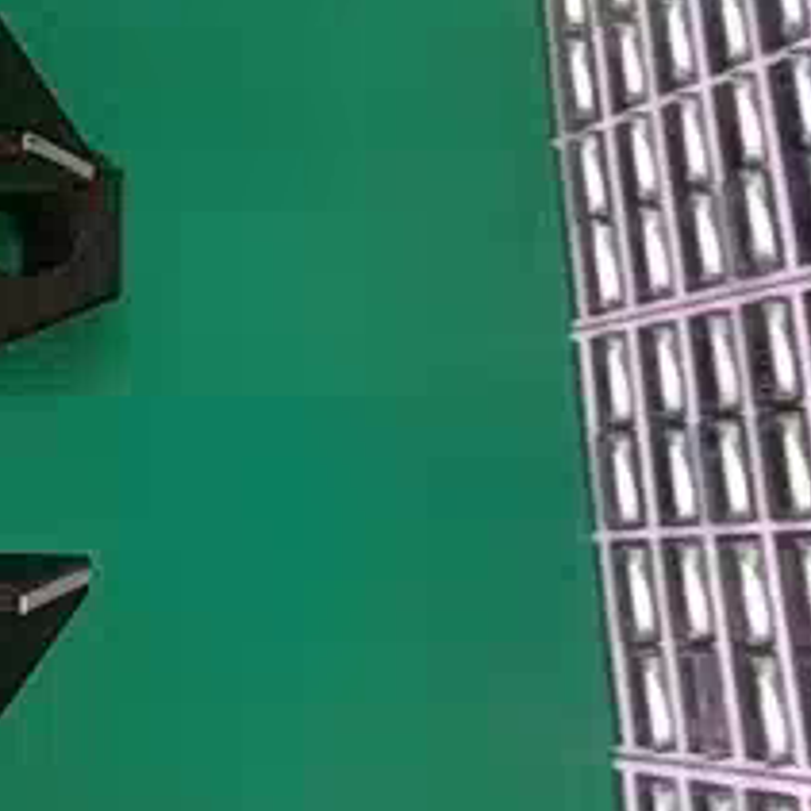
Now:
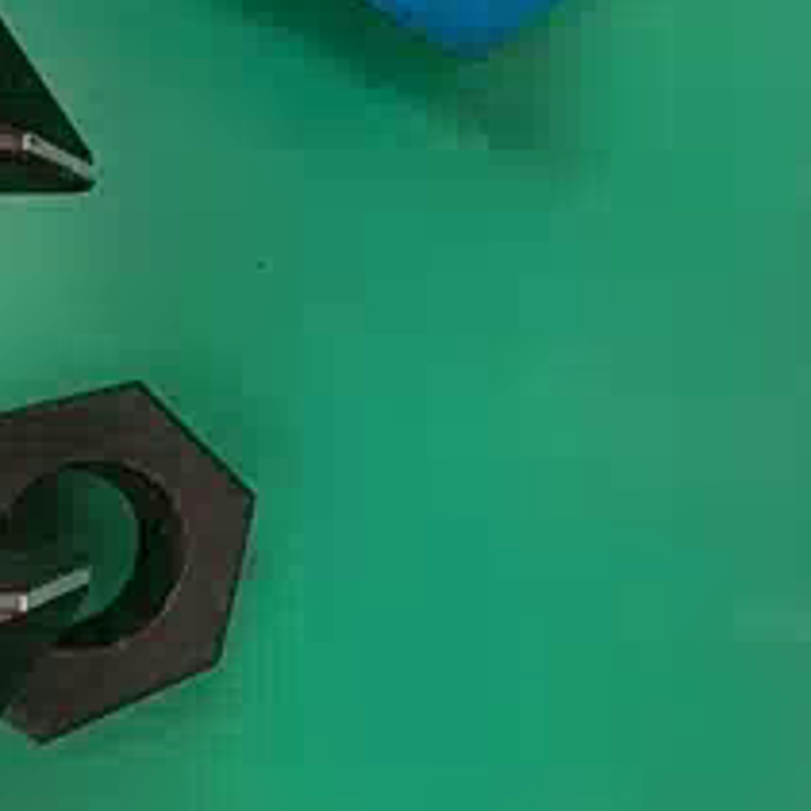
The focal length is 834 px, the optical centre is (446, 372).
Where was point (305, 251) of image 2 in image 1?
[102, 15]
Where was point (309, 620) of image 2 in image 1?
[165, 307]
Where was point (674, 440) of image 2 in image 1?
[415, 184]
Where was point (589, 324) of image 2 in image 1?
[337, 90]
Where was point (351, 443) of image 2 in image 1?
[170, 173]
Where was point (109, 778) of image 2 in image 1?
[37, 418]
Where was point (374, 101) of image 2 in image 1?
out of view
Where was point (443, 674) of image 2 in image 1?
[273, 351]
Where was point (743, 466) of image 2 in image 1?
[469, 208]
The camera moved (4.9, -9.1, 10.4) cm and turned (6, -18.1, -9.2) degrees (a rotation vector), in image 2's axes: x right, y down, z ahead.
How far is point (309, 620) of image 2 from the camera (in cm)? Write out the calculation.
In image 1: (165, 307)
Lens distortion: small
Corrected for the turn = (165, 307) rotated by (-6, 18.1, 9.2) degrees = (444, 375)
Disparity in y = 375 - 620 = -245 px
Pixels from centre = 375 - 372 = 3 px
Depth = (focal length * move down - pixels from centre * move ahead) / disparity = (834 * (-9.1) - 3 * 10.4) / (-245) = (-7589.4 - 31.2) / (-245) = -7620.6 / (-245) = 31.1 cm
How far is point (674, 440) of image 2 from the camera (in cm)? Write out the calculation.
In image 1: (415, 184)
Lens distortion: small
Corrected for the turn = (415, 184) rotated by (-6, 18.1, 9.2) degrees = (707, 287)
Disparity in y = 287 - 440 = -153 px
Pixels from centre = 287 - 372 = -85 px
Depth = (focal length * move down - pixels from centre * move ahead) / disparity = (834 * (-9.1) - (-85) * 10.4) / (-153) = (-7589.4 - (-884)) / (-153) = -6705.4 / (-153) = 43.8 cm
